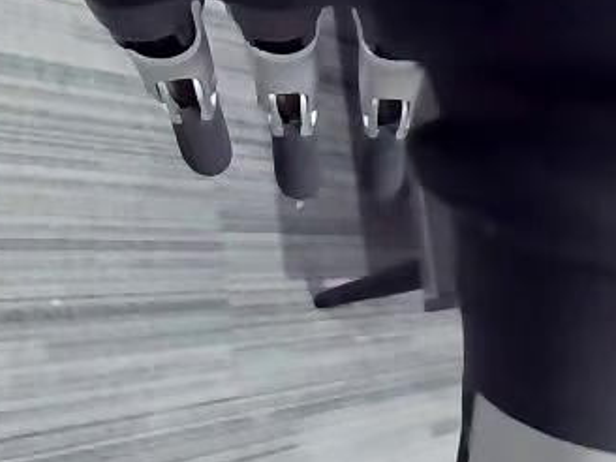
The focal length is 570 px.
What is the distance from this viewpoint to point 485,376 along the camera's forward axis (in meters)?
0.067

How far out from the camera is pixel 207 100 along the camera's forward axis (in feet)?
0.498

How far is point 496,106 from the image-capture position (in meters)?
0.055

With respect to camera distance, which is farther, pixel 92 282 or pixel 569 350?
pixel 92 282

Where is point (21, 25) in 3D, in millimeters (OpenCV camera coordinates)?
(-278, -202, 639)

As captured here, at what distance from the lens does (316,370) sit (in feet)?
2.502

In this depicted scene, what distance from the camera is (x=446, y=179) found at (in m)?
0.062

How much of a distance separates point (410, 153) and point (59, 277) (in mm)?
609

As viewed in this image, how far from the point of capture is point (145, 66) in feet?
0.467

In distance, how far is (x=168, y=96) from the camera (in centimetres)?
15.1

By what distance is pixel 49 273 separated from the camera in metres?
0.615

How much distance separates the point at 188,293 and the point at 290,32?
1.897 ft

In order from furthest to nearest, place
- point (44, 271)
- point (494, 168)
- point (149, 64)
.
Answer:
1. point (44, 271)
2. point (149, 64)
3. point (494, 168)

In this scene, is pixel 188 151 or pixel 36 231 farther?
pixel 36 231

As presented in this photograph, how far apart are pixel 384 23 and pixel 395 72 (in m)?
0.072

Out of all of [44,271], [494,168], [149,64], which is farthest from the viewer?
[44,271]

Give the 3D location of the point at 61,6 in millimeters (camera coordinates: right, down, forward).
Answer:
(-250, -231, 662)

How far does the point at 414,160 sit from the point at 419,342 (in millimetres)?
848

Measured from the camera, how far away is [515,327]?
0.060m

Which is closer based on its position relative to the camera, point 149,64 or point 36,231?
point 149,64

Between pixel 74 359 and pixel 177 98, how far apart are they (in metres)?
0.529

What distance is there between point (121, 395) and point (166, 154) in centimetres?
27.0

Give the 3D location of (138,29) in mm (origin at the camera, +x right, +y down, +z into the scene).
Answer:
(-31, -38, 118)
